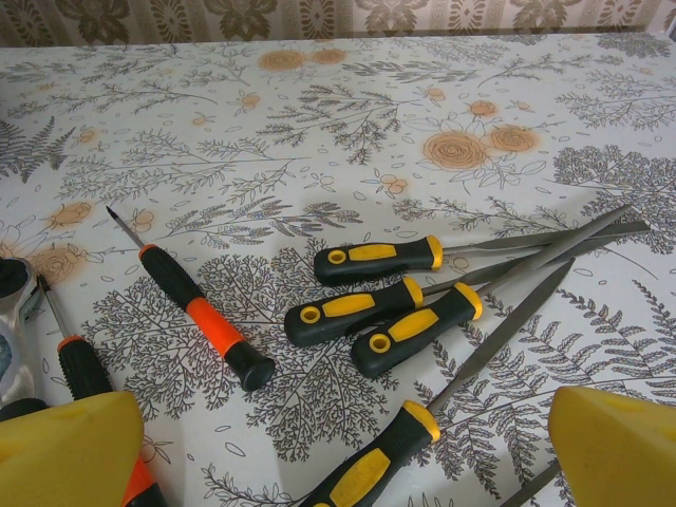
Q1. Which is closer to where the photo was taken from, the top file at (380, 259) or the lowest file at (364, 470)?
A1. the lowest file

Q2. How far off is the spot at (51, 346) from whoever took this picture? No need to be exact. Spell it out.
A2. eighteen centimetres

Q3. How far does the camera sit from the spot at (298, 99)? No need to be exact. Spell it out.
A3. thirty-one centimetres

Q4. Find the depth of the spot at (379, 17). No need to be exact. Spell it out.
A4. thirty-nine centimetres

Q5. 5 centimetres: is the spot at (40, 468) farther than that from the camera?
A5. yes

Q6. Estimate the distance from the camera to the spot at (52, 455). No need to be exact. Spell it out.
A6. seven centimetres

